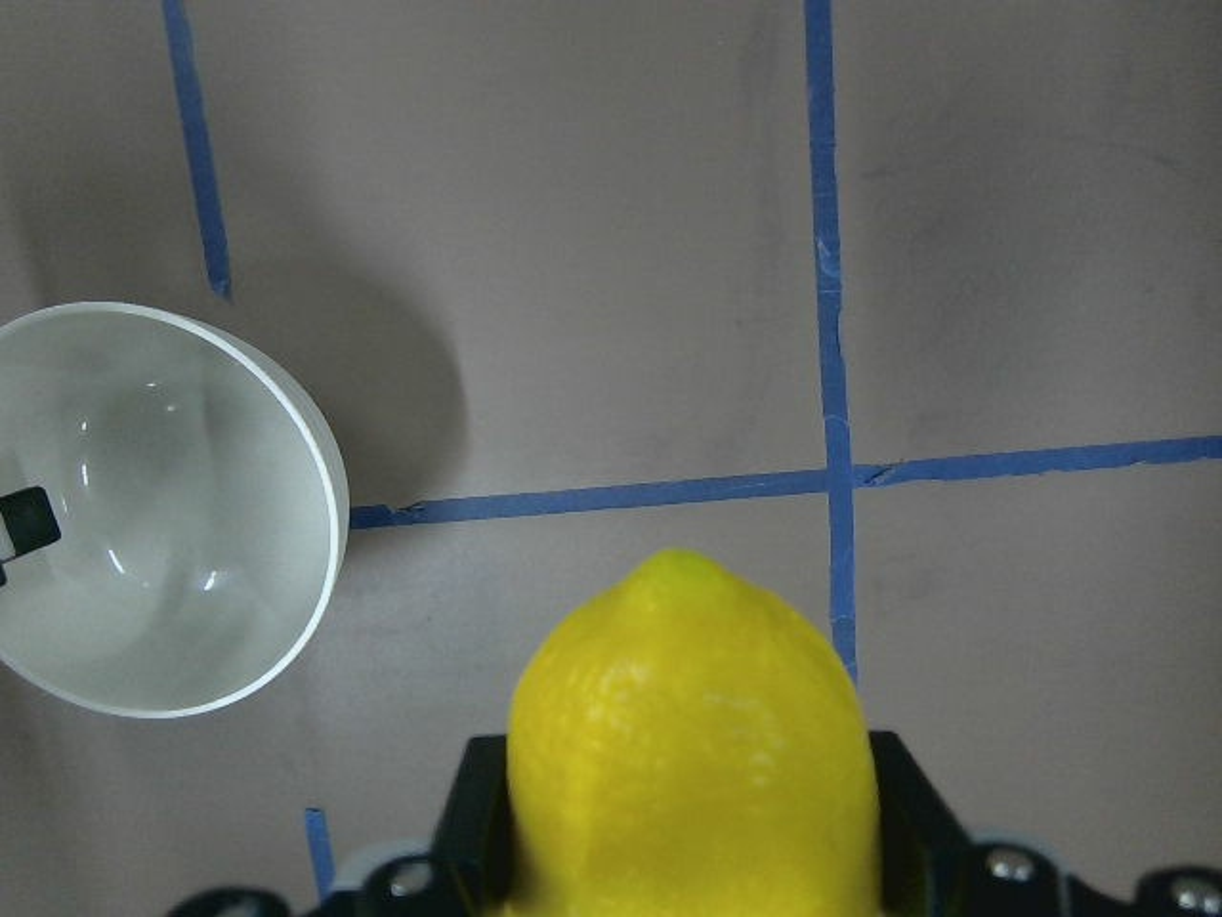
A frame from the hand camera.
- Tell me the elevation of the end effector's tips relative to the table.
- Roughly 21.6 centimeters.
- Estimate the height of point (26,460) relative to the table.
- Roughly 3.0 centimeters.
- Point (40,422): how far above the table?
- Roughly 2.3 centimeters.
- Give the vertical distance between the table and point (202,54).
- Roughly 0.0 centimeters.
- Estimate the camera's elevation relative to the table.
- Roughly 36.0 centimeters.
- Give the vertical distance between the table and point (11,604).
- Roughly 4.8 centimeters.
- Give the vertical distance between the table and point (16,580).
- Roughly 4.3 centimeters.
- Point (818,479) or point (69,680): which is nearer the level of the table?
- Point (818,479).
